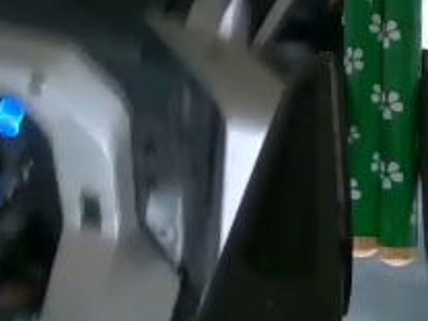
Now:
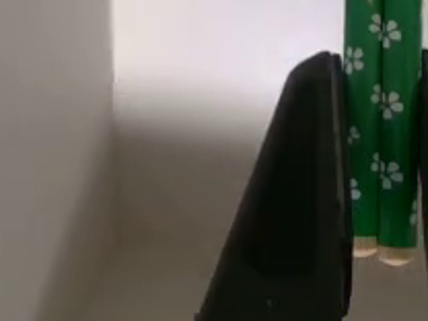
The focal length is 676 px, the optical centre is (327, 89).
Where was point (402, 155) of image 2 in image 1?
moved
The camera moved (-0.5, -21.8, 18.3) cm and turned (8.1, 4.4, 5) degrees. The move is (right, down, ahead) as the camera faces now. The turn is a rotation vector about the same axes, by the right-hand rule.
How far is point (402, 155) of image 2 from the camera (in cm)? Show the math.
In image 1: it moved, so can't triangulate
Estimated depth: about 11.6 cm
